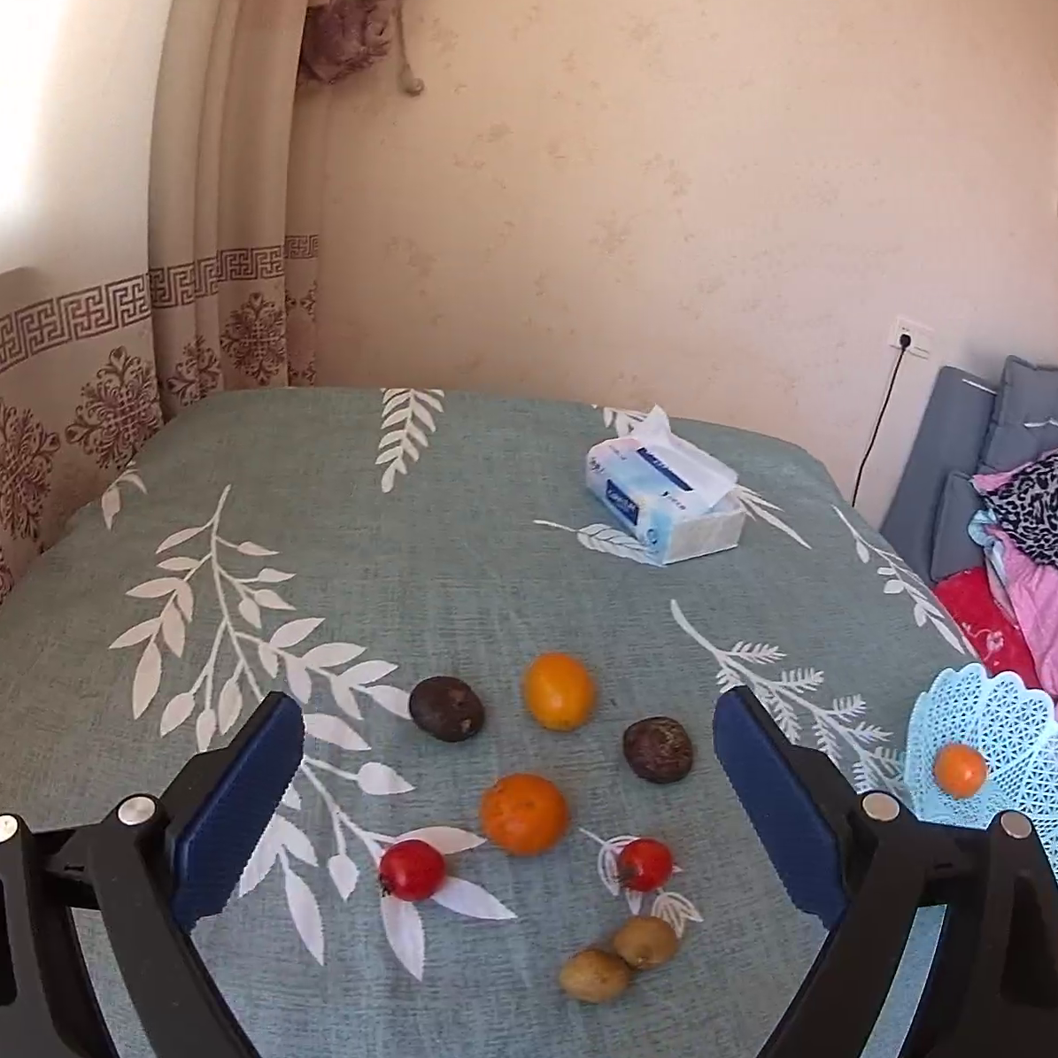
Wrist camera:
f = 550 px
the dark round fruit at pixel x=447, y=707 est. width = 41 millimetres
Euclidean the dark round fruit at pixel x=447, y=707–the tissue pack at pixel x=658, y=483 = 267 millimetres
less depth (the dark round fruit at pixel x=447, y=707 vs the tissue pack) = The dark round fruit
